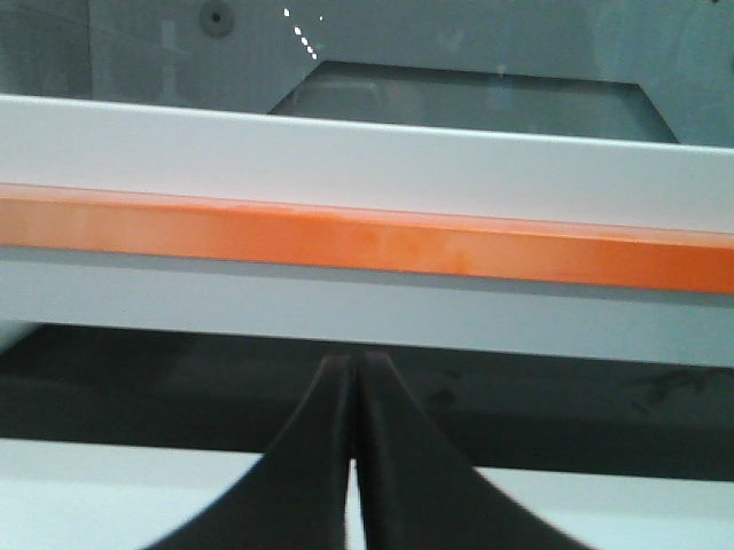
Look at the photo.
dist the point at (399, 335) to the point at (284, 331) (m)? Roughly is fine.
0.05 m
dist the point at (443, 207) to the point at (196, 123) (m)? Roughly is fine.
0.11 m
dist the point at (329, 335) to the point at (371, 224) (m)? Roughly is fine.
0.06 m
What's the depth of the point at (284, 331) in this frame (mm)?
261 mm
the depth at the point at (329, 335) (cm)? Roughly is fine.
26 cm
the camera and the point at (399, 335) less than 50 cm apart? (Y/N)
Y
